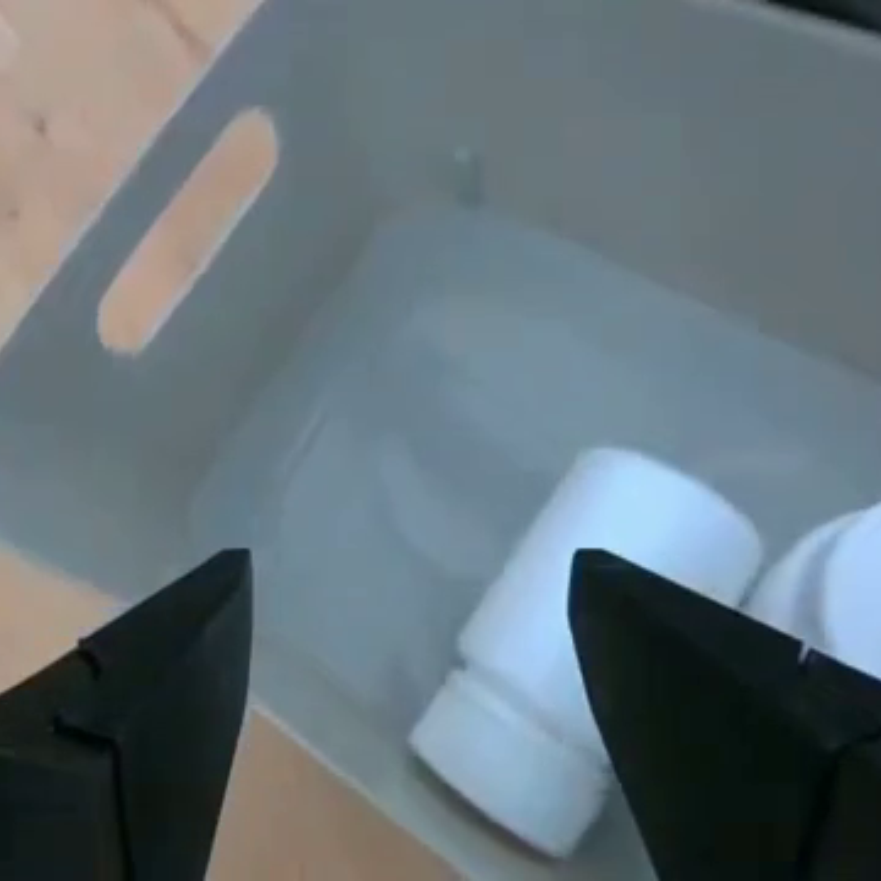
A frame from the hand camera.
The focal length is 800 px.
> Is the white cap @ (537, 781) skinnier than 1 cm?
nope
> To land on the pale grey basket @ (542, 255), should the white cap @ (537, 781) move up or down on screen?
up
